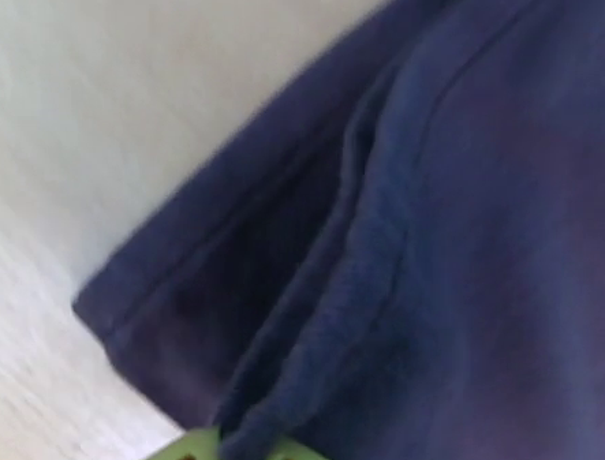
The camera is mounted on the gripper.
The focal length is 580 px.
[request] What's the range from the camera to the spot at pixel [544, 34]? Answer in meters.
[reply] 0.134 meters.
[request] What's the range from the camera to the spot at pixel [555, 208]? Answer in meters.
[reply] 0.141 meters.
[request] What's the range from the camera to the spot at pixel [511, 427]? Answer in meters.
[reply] 0.143 meters.
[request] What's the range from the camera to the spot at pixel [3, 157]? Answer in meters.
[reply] 0.128 meters.
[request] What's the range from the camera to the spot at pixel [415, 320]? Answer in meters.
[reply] 0.133 meters.
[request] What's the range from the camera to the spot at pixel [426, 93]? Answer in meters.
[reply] 0.131 meters.
